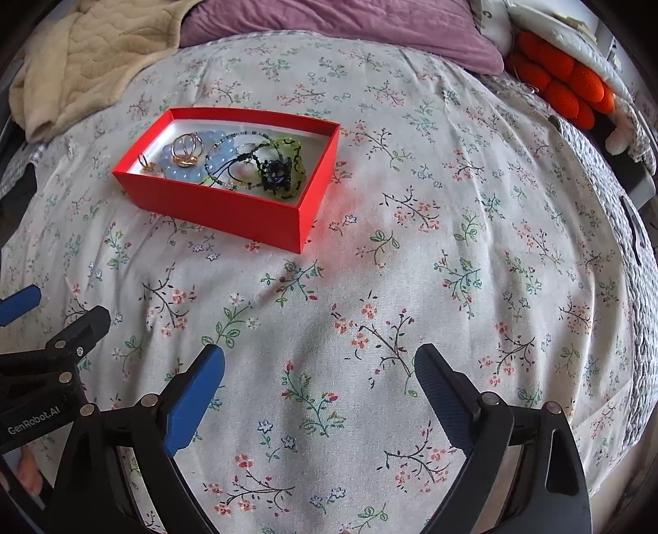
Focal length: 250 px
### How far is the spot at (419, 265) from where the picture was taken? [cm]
around 18.4 cm

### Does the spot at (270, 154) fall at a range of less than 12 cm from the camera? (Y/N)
N

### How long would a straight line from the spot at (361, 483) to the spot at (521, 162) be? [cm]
around 42.2 cm

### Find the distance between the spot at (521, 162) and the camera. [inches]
around 10.0 in

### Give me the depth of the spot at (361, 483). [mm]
around 121 mm

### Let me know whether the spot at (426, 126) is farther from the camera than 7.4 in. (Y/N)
Y

